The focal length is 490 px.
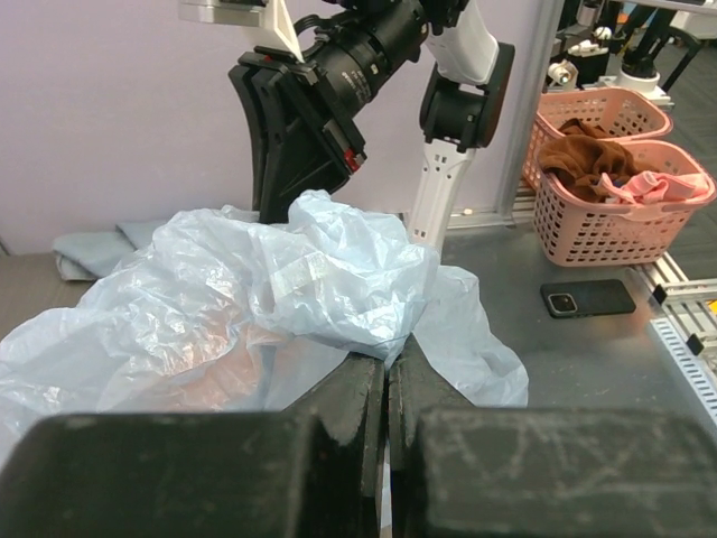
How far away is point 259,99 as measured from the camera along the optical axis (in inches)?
13.46

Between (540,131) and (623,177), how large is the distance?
0.194 meters

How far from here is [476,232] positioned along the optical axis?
0.990 metres

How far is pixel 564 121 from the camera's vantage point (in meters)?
1.116

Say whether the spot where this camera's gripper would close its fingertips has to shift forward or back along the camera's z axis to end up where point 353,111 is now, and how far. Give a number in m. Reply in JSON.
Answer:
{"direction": "forward", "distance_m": 0.209}

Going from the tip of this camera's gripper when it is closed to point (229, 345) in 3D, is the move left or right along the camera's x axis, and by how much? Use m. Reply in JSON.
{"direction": "left", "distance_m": 0.043}

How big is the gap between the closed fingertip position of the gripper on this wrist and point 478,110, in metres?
0.508

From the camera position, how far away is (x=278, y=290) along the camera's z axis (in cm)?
12.1

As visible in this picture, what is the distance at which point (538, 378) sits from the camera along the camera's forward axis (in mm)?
739

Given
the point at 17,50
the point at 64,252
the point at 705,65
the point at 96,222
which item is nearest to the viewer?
the point at 17,50

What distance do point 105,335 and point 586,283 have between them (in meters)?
0.878

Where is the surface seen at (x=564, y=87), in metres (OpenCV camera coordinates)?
(0.574, -0.505, 1.311)

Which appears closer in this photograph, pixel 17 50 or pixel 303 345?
pixel 303 345

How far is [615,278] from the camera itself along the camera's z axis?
0.879 metres

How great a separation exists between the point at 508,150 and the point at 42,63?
78.9cm

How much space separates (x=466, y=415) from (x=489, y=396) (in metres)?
0.135

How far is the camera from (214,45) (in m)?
0.763

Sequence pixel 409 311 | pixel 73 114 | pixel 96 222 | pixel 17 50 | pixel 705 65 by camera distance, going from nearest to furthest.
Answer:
pixel 409 311
pixel 17 50
pixel 73 114
pixel 96 222
pixel 705 65

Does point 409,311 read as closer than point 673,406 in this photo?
Yes

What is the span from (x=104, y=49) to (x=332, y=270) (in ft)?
2.656

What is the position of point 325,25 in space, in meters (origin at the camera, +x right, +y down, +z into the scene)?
(-0.024, -0.181, 0.361)

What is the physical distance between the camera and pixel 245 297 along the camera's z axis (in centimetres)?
13.9

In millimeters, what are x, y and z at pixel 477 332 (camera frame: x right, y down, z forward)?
(39, 21, 156)

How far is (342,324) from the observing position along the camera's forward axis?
0.110 meters

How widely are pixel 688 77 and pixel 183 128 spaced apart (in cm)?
403.6

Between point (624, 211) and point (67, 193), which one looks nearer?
point (624, 211)

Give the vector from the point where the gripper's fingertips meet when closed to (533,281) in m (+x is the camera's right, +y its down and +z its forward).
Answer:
(0.320, 0.005, 0.734)
